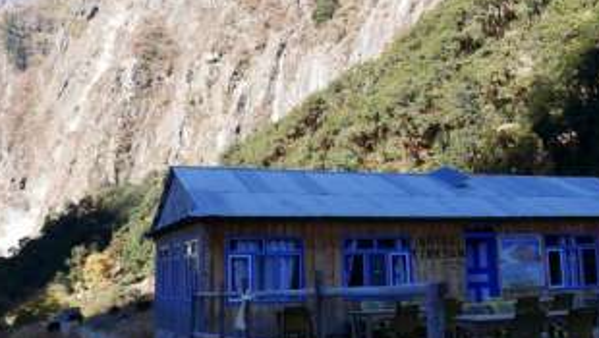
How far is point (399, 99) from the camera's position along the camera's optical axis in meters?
55.4

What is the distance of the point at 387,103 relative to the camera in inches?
2196

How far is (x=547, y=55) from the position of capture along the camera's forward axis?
50.7 m

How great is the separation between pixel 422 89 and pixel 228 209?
38120 mm

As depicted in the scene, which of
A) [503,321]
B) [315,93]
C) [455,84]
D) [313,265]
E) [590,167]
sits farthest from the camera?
[315,93]

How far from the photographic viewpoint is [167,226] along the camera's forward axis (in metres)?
22.4

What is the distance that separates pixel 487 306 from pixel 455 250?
3.44 metres

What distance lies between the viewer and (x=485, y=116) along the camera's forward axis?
161ft

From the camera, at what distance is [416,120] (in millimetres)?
52595

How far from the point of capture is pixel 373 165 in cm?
5367

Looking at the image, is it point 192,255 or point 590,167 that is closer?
point 192,255

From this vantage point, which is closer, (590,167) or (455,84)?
(590,167)

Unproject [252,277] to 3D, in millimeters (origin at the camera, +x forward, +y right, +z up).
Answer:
(19241, -1096, -2526)

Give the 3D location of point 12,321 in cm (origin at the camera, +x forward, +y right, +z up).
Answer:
(5549, -1900, -1010)

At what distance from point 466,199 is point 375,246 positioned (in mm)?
3626

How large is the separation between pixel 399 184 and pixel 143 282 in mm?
35515

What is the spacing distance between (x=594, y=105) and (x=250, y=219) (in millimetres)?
32685

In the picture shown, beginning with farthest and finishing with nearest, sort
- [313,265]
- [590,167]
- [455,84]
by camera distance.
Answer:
[455,84] → [590,167] → [313,265]

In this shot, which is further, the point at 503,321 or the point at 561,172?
the point at 561,172

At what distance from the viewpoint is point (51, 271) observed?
78.0m

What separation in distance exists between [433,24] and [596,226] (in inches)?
1763

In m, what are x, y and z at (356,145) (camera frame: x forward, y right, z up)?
(55.98, 3.96, 1.61)

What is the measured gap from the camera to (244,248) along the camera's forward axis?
1927cm
